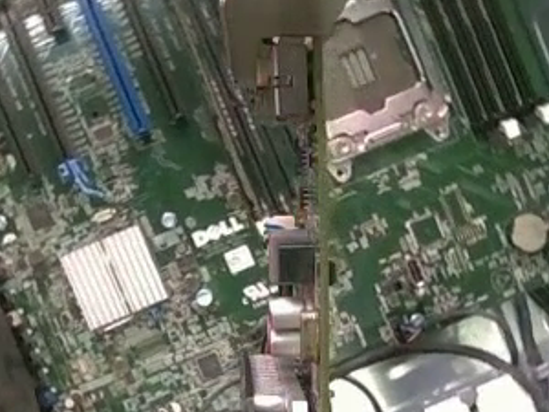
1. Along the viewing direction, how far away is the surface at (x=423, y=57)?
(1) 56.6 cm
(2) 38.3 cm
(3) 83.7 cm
(2) 38.3 cm
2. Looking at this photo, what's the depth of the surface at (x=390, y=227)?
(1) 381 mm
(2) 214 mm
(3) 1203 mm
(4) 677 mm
(1) 381 mm
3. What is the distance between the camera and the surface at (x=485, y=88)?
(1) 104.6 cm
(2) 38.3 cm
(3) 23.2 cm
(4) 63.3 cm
(2) 38.3 cm
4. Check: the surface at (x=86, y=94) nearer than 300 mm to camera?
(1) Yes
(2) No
(2) No
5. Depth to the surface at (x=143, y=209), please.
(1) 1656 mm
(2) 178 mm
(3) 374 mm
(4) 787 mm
(3) 374 mm
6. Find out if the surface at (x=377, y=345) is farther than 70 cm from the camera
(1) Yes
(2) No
(2) No
